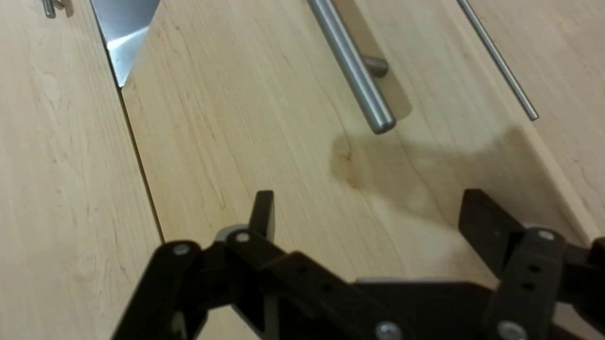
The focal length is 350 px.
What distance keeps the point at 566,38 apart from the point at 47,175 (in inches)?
25.42

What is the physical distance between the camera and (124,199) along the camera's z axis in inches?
16.62

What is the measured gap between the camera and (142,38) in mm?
460

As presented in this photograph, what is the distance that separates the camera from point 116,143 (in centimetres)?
44.0

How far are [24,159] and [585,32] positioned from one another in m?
0.698

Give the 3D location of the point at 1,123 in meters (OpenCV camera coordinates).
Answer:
(-0.407, -0.064, 0.466)

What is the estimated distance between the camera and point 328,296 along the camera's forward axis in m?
0.082

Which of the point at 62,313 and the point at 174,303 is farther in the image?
the point at 62,313

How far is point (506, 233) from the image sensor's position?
126 millimetres

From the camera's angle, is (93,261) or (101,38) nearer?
(93,261)

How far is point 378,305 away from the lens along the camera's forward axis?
2.99 inches

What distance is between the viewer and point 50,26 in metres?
0.489

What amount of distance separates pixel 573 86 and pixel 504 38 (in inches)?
3.57

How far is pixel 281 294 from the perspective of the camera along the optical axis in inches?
3.53

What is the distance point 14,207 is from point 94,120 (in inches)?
5.73

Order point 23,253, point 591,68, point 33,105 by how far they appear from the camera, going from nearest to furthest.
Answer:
point 591,68, point 23,253, point 33,105

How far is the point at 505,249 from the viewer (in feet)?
0.418

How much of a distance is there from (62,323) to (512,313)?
0.477 m

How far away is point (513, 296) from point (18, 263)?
0.527m

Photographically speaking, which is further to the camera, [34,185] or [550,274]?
[34,185]

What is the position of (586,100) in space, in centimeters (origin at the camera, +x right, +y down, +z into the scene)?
(30.7, -7.6, 37.9)

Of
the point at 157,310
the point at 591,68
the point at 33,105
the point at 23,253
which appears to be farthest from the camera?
the point at 33,105

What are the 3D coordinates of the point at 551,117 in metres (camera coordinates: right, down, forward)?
(0.271, -0.058, 0.380)
